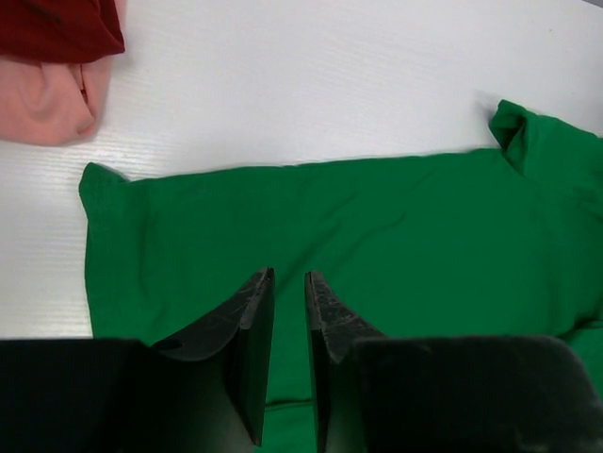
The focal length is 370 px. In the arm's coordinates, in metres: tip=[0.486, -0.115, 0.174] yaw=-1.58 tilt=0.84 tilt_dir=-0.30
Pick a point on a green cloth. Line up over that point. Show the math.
Green cloth: at (480, 241)
Going straight down, the gripper lands at: (238, 234)
Error right in the image: about 0.237 m
Error up in the image: about -0.015 m
Image right, in the arm's axes = (cos(yaw), sin(yaw)) = (cos(-1.58), sin(-1.58)) = (-0.009, -1.000)
Image up, in the arm's axes = (-sin(yaw), cos(yaw)) = (1.000, -0.009)
Move = error right * image right + error up * image up = 0.237 * (-0.009, -1.000) + (-0.015) * (1.000, -0.009) = (-0.017, -0.237) m
Goal = tip + move = (0.486, -0.115) + (-0.017, -0.237) = (0.469, -0.352) m
Distance to move = sqrt((-0.017)^2 + (-0.237)^2) = 0.238 m
Lined up to begin with (within 0.02 m)? 0.238 >= 0.02, so no
